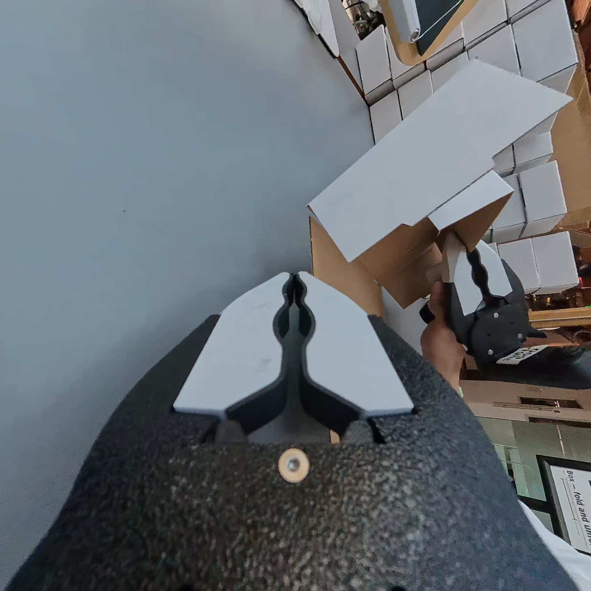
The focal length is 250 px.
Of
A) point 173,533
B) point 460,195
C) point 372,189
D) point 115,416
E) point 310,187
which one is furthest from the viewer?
point 310,187

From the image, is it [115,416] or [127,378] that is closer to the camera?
[115,416]

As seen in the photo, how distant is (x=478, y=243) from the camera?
0.868 feet

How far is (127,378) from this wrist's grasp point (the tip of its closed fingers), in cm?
9.1

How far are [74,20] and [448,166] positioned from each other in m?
0.171

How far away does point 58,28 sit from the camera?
0.318ft

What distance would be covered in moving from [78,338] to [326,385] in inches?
3.43

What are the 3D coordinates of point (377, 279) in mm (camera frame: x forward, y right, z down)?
(321, 106, -20)

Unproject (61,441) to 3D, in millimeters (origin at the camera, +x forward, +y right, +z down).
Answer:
(79, -75, 47)

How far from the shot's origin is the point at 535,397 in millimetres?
3891

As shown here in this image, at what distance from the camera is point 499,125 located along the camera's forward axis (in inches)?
4.21

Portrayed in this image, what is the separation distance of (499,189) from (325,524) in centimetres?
21.6

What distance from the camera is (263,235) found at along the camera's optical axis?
0.578ft

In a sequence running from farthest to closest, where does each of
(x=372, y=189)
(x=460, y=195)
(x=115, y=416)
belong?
(x=460, y=195) > (x=372, y=189) > (x=115, y=416)

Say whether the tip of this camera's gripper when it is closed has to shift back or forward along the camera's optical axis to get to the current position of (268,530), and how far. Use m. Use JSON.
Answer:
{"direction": "back", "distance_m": 0.102}

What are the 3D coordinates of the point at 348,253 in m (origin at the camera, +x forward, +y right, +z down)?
(0.134, 0.029, -0.023)

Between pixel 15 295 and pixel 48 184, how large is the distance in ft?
0.133

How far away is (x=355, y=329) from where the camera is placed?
0.088 m

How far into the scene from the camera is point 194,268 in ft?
0.421

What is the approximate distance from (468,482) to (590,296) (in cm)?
768.6

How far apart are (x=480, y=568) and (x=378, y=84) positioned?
62.5 cm

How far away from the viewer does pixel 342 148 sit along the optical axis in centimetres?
33.8

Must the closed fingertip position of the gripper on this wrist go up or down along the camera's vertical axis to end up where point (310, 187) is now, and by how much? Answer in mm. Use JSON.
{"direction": "up", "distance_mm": 96}

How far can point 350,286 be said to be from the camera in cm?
21.2

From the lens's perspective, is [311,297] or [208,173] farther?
[208,173]

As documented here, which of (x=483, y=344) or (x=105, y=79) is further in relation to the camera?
(x=483, y=344)

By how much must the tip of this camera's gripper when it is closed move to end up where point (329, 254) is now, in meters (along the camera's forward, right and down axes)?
(0.025, 0.024, -0.017)
